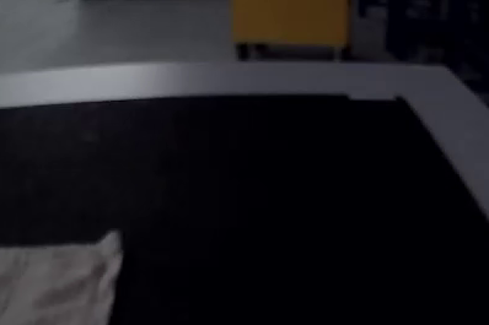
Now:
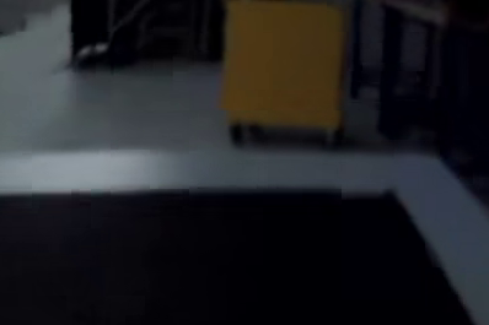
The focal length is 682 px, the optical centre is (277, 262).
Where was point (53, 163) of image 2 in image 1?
[59, 77]
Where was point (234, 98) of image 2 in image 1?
[241, 19]
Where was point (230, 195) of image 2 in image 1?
[238, 99]
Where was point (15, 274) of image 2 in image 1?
[20, 180]
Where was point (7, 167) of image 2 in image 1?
[13, 83]
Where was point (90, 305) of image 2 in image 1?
[96, 206]
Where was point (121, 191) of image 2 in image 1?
[128, 99]
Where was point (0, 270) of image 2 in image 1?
[5, 177]
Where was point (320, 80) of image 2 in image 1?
[327, 0]
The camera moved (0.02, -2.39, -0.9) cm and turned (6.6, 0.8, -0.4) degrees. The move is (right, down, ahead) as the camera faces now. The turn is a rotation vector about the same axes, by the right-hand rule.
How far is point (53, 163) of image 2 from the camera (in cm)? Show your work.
Match in image 1: (59, 77)
Lens distortion: too large to triangulate
Estimated depth ≈ 106.3 cm
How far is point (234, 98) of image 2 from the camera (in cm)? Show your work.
Match in image 1: (241, 19)
Lens distortion: too large to triangulate
Estimated depth ≈ 408.6 cm
